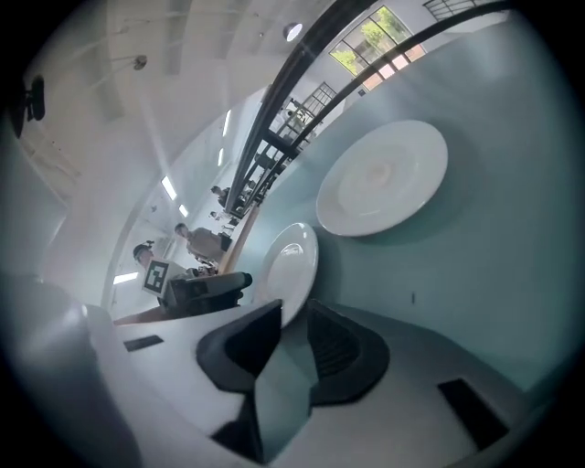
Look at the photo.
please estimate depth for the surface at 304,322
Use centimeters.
Approximately 13.2 cm.
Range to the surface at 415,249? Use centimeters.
It's about 7.5 cm away.
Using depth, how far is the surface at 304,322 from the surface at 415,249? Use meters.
Just about 0.124 m.
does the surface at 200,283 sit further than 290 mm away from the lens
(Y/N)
N
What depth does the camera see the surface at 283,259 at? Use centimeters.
Somewhere near 22.8 cm.
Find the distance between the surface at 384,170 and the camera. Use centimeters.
Maybe 12.0 cm.
